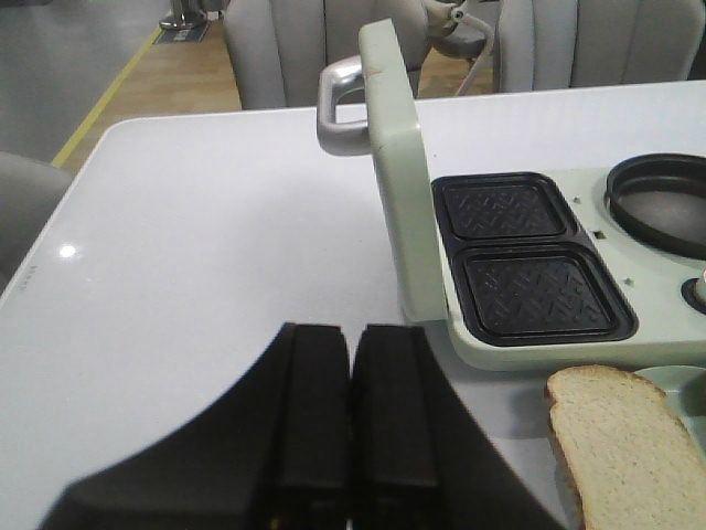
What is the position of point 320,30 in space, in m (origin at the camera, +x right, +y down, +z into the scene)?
(-0.086, -0.537, 1.391)

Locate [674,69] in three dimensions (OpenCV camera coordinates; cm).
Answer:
(74.4, -39.8, 126.6)

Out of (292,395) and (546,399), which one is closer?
(292,395)

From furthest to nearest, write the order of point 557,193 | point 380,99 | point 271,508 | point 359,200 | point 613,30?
point 613,30, point 359,200, point 557,193, point 380,99, point 271,508

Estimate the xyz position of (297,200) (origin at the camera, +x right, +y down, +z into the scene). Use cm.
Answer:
(-7.4, -5.2, 70.5)

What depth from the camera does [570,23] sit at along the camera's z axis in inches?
51.56

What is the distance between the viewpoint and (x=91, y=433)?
1.473 ft

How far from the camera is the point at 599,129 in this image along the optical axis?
807 mm

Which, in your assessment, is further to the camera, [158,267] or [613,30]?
[613,30]

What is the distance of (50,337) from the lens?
0.535 meters

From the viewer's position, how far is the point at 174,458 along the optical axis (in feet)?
0.227

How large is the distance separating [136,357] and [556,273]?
39.6 centimetres

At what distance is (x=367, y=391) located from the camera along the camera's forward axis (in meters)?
0.090

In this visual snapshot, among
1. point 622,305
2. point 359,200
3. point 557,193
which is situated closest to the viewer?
point 622,305

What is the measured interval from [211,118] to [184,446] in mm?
886

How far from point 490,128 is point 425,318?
514mm

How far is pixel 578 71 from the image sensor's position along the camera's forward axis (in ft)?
4.492

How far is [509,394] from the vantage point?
1.509 feet

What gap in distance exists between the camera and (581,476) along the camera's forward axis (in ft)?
1.201

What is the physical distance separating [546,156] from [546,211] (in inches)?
8.55

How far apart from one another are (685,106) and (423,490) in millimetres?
966

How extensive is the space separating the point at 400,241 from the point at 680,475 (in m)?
0.256

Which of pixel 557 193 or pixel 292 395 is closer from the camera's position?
pixel 292 395
